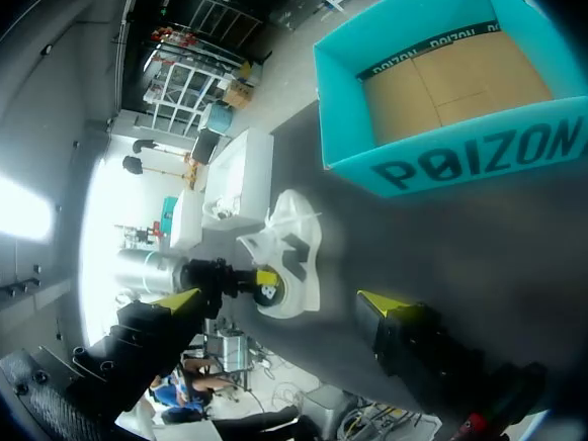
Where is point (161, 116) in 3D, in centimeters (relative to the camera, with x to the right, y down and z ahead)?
(-311.6, -246.2, 391.6)

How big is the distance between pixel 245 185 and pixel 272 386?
1.978 meters

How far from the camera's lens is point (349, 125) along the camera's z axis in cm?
31.5

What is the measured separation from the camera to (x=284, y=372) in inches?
59.91

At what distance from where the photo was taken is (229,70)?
259.4 centimetres

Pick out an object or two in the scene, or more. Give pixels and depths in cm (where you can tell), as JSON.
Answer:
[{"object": "shoe", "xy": [295, 244], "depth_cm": 44.8}, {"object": "shoebox", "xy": [471, 154]}]

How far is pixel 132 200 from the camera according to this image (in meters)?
3.475

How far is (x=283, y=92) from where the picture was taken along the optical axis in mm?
2196

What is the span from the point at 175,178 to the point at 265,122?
283.2 cm

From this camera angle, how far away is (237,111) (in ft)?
10.816

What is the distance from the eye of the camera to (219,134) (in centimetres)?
159.4

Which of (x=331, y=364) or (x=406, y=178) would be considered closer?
(x=406, y=178)

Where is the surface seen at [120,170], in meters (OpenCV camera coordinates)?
(-3.699, -1.064, 3.385)

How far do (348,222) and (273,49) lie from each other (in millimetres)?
3665

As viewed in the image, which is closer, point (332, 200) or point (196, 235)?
point (332, 200)

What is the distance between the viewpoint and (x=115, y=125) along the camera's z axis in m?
3.290

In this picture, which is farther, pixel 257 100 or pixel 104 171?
pixel 104 171

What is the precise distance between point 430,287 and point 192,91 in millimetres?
4598
